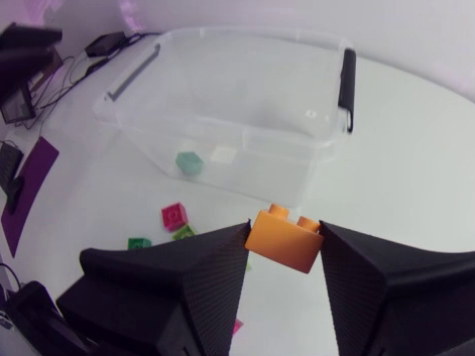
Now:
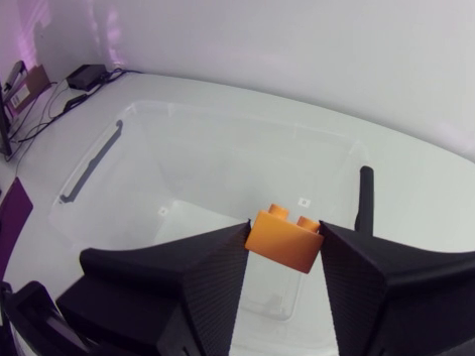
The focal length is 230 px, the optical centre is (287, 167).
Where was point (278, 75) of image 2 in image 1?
[286, 23]
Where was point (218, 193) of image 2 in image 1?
[237, 102]
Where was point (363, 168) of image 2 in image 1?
[346, 51]
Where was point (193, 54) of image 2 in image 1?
[208, 12]
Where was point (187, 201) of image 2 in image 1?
[209, 118]
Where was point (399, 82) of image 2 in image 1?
[393, 23]
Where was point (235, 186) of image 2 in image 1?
[252, 92]
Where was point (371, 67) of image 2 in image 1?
[367, 11]
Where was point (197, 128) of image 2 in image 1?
[222, 44]
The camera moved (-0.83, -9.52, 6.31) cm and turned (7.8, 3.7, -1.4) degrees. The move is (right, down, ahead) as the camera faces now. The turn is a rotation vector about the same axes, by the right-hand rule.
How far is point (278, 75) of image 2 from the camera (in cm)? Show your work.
Same point in image 1: (286, 23)
Lens distortion: too large to triangulate
Depth by eye ≈ 52.5 cm
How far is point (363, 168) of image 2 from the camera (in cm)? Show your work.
Same point in image 1: (346, 51)
Lens distortion: too large to triangulate
Depth by eye ≈ 17.7 cm
